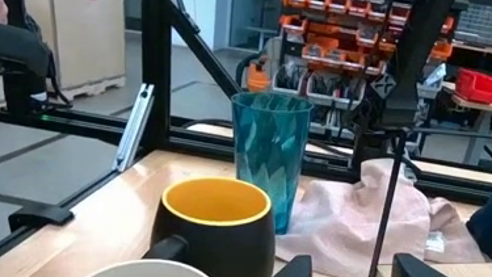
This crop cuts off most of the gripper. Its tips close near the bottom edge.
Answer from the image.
How far should you strafe to line up with the dark matte mug at x=205, y=234?
=> left 8.6 centimetres
